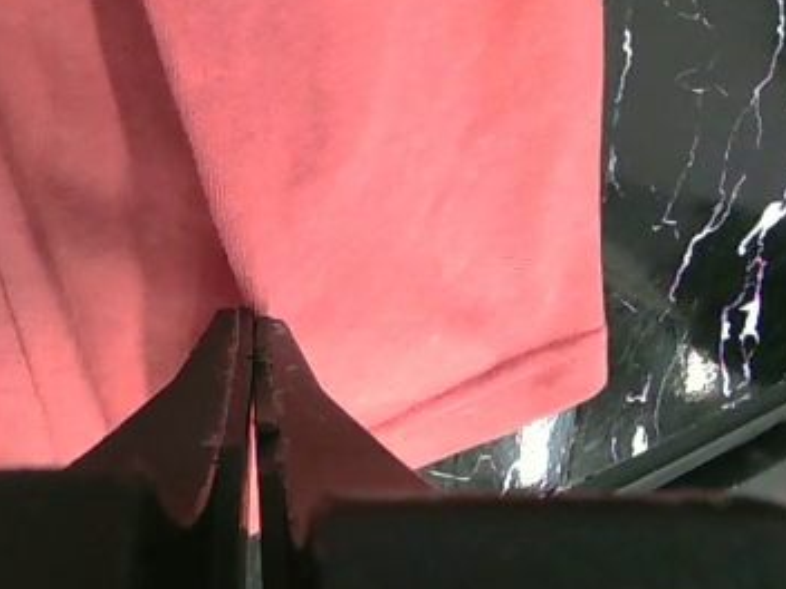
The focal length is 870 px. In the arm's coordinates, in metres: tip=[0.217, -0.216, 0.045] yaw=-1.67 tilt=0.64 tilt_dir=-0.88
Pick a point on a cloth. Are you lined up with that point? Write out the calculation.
Cloth: pixel (12, 30)
Spot straight below the gripper: (182, 264)
Error right in the image ≈ -0.028 m
Error up in the image ≈ 0.049 m
Image right, in the arm's axes = (cos(yaw), sin(yaw)) = (cos(-1.67), sin(-1.67)) = (-0.099, -0.995)
Image up, in the arm's axes = (-sin(yaw), cos(yaw)) = (0.995, -0.099)
Move = error right × image right + error up × image up = -0.028 × (-0.099, -0.995) + 0.049 × (0.995, -0.099) = (0.052, 0.023) m
New position = tip + move = (0.217, -0.216) + (0.052, 0.023) = (0.269, -0.193) m
Length of the move = √(0.052² + 0.023²) = 0.057 m
Lined up (within 0.02 m)? 0.057 ≥ 0.02, so no
